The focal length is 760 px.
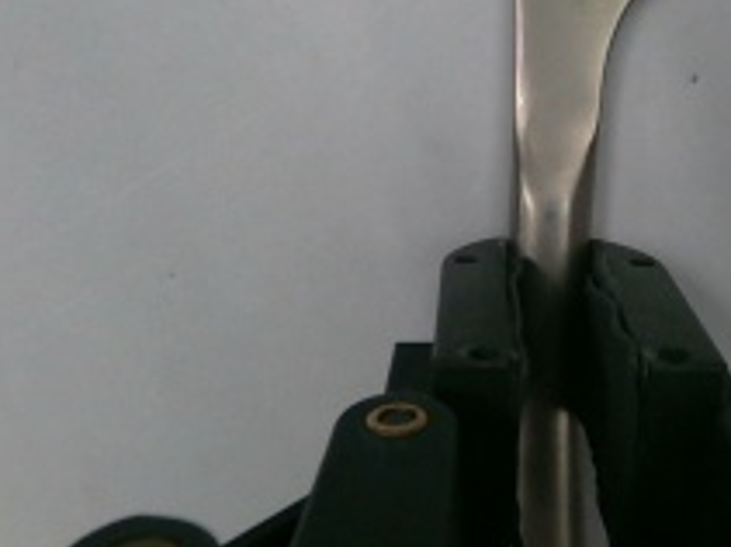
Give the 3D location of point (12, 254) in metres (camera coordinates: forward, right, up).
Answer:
(0.121, -0.052, 0.003)

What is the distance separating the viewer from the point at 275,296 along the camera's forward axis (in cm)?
11.4

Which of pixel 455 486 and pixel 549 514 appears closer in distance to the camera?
pixel 455 486

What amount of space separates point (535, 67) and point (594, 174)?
0.018m

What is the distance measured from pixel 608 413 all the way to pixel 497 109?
47 mm

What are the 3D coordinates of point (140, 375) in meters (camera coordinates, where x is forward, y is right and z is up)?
(0.120, -0.033, -0.015)

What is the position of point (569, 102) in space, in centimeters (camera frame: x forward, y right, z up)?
(9.9, 2.8, 2.3)

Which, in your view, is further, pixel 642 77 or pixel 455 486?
pixel 642 77

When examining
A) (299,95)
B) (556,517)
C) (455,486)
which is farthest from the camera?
(299,95)

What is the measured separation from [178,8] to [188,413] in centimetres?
6.0

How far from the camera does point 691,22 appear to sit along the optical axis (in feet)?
0.316

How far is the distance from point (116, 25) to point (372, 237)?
0.157 feet

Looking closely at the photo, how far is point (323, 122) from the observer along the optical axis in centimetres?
10.9

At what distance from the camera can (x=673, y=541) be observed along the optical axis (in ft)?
0.229

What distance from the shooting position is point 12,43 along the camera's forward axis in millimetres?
116

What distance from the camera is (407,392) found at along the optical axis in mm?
72

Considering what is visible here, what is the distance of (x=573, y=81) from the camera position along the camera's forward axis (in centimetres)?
9.9

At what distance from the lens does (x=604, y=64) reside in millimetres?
98

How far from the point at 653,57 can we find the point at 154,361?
0.085 meters

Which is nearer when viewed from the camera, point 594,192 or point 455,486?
point 455,486

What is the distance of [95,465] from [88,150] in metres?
0.048

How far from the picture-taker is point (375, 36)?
0.346ft

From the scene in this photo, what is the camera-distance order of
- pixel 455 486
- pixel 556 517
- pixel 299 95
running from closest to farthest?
1. pixel 455 486
2. pixel 556 517
3. pixel 299 95
